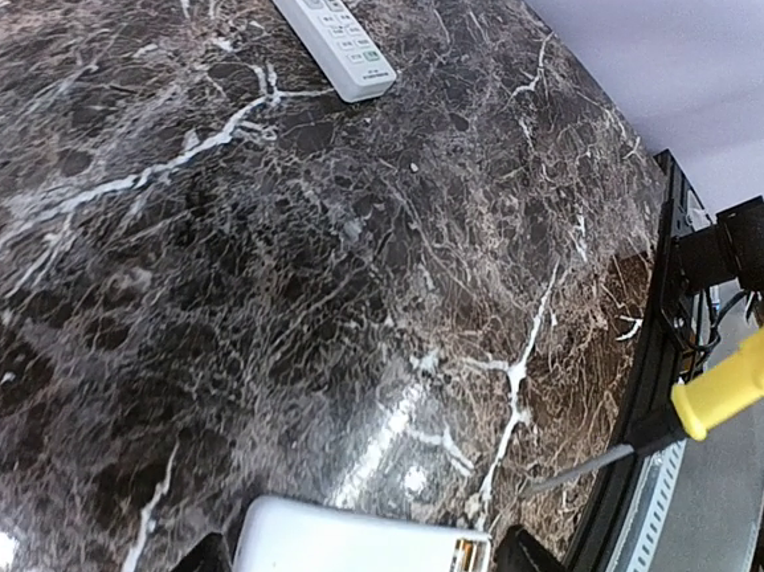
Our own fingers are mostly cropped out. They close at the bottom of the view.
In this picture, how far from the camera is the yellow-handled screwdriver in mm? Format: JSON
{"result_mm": 93}
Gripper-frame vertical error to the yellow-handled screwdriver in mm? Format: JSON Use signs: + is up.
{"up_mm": 33}
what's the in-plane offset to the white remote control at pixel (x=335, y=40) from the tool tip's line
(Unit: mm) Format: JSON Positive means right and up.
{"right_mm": -16, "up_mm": 140}
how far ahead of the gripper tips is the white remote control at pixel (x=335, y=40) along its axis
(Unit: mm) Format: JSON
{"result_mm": 224}
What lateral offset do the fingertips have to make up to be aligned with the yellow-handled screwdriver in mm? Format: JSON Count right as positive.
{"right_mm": 100}
